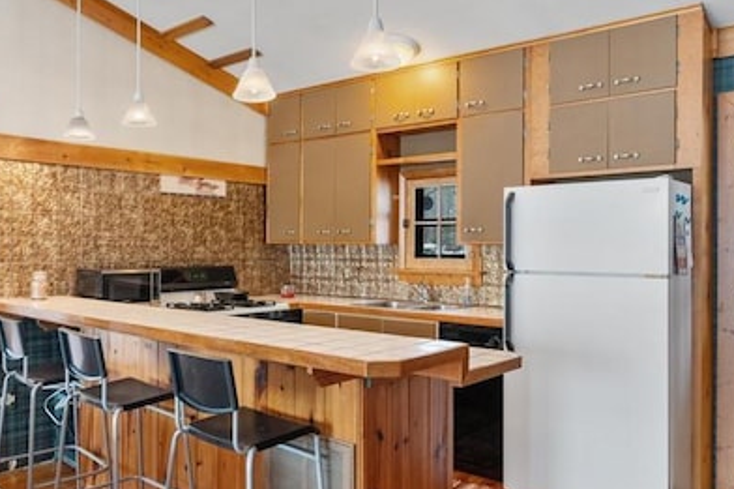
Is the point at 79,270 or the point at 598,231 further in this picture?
the point at 79,270

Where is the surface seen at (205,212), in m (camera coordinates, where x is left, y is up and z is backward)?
(1.23, 0.24, -4.81)

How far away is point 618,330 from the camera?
3301mm

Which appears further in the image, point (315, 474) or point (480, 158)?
point (480, 158)

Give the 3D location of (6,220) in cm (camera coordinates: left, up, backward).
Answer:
(214, 15, -362)

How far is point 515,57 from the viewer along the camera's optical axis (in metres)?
4.08

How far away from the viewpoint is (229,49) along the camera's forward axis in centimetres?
454

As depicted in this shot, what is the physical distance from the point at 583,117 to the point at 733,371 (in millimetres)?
1564

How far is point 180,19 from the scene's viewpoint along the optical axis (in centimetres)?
422

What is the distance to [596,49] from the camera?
379cm

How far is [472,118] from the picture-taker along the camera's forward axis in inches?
168

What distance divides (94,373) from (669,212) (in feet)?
8.61

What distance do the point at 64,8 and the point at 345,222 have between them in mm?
2397

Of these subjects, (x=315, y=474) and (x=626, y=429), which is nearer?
(x=315, y=474)

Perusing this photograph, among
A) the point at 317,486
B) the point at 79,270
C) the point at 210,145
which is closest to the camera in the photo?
the point at 317,486

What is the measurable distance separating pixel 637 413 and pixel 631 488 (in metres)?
0.35

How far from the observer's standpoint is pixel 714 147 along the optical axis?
3743 mm

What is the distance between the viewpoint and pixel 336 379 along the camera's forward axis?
2108 mm

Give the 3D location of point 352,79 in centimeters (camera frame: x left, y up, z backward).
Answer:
(12, 122, -485)

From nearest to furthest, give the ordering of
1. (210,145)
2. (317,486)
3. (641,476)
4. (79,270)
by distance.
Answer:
1. (317,486)
2. (641,476)
3. (79,270)
4. (210,145)

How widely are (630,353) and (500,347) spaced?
27.6 inches

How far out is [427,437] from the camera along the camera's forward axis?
2565mm

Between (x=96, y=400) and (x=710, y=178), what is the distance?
329 cm
